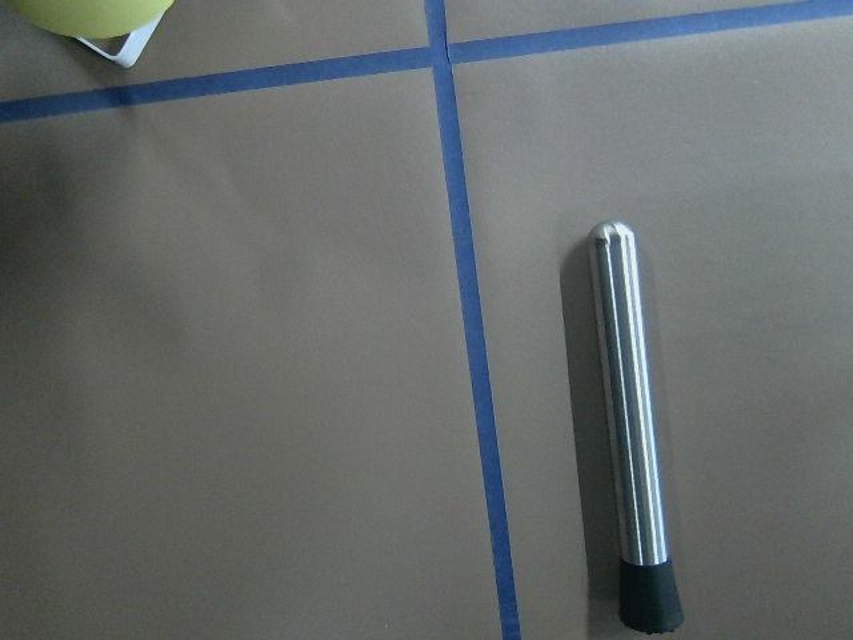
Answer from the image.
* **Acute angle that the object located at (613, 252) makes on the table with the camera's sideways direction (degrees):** 82 degrees
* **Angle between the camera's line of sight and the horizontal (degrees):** 84 degrees
